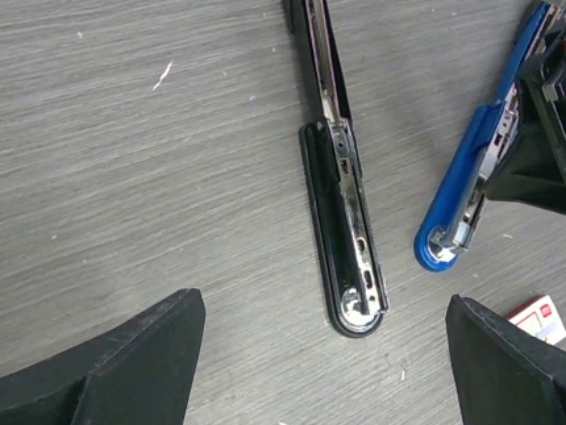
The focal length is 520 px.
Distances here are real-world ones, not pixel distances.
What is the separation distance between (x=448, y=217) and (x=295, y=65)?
164mm

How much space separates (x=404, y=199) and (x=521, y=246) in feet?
0.39

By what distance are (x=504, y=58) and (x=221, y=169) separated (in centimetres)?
28.0

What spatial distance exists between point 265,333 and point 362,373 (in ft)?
0.26

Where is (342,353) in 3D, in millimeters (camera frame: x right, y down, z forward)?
(43, 100, 360)

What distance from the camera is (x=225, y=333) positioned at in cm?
34.0

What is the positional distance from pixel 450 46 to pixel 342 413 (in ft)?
1.03

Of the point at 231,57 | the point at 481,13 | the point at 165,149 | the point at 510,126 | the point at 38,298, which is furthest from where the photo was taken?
the point at 481,13

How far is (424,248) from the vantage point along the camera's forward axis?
0.39 meters

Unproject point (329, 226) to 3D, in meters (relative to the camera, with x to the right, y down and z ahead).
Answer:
(0.033, 0.010, 0.360)

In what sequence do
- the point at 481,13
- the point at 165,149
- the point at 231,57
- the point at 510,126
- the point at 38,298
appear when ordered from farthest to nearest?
1. the point at 481,13
2. the point at 510,126
3. the point at 231,57
4. the point at 165,149
5. the point at 38,298

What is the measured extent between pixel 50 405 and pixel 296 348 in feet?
0.95

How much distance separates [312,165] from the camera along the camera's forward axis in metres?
0.37

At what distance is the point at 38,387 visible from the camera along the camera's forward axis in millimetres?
80

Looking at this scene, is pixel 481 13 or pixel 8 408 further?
pixel 481 13

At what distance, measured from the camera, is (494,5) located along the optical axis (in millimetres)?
462

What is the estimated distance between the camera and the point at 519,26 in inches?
18.34

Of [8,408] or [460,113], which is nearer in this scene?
[8,408]

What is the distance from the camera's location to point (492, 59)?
449 mm

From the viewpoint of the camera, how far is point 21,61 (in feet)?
1.11

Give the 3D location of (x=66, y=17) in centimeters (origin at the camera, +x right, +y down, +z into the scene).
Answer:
(-13.8, -12.5, 35.1)

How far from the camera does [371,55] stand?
0.41 meters

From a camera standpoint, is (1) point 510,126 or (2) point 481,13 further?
(2) point 481,13
